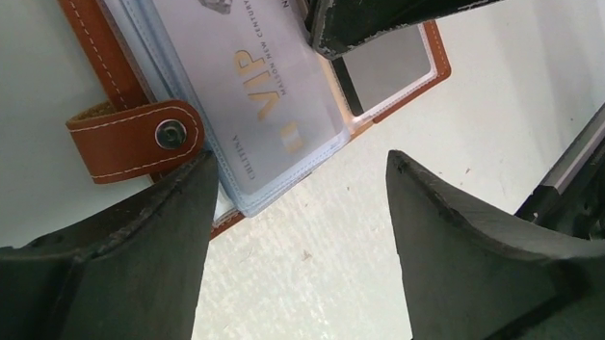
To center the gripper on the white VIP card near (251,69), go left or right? left
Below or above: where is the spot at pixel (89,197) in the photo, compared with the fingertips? below
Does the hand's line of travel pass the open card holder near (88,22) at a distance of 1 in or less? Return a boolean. false
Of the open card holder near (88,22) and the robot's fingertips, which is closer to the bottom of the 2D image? the robot's fingertips
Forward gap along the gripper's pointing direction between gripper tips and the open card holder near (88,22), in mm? 21 mm
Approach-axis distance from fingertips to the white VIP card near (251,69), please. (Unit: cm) 2.8 cm
